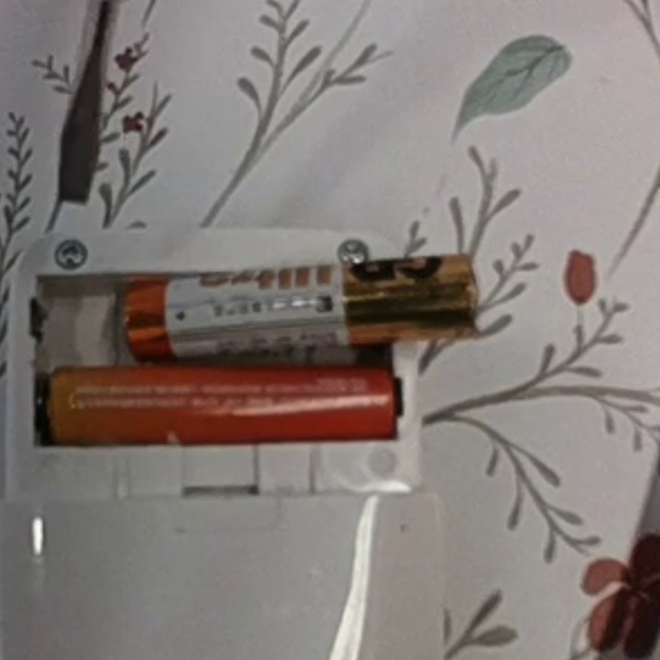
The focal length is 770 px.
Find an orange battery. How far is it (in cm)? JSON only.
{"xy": [111, 405], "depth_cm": 9.1}
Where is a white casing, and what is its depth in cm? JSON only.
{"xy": [221, 613], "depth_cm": 8.6}
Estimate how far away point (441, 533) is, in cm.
9.0
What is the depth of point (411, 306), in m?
0.091
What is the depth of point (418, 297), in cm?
9.0
